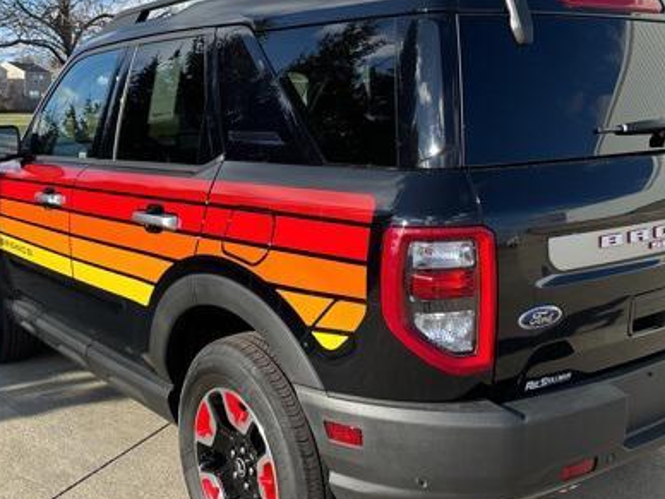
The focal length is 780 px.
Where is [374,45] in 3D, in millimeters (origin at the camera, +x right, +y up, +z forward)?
(120, 577, 2214)

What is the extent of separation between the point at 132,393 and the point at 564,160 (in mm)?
1934

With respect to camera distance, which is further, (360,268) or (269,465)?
(269,465)

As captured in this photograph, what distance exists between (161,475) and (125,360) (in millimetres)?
526

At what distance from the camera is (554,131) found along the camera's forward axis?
2204 millimetres

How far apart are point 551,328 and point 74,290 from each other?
7.44ft

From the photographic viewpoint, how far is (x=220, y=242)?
2522 mm

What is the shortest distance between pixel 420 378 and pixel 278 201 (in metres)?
0.68

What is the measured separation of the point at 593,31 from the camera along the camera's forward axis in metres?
2.37

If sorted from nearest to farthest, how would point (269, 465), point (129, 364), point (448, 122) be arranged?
point (448, 122) → point (269, 465) → point (129, 364)

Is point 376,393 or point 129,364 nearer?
point 376,393

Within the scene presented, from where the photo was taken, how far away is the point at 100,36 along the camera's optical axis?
368cm

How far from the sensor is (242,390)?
241cm

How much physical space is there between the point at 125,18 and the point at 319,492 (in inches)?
93.9

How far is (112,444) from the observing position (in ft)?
12.0

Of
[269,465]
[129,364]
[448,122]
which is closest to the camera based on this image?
[448,122]

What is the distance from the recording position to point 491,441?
6.48ft

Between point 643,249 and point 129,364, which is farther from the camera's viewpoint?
point 129,364

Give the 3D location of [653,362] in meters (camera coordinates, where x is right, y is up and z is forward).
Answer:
(0.98, -0.34, 2.35)

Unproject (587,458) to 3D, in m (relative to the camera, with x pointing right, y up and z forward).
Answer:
(0.70, -0.58, 2.13)

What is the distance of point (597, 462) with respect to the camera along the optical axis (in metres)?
2.18

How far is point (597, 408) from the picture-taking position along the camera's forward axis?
82.9 inches

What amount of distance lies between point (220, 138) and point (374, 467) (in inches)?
48.2
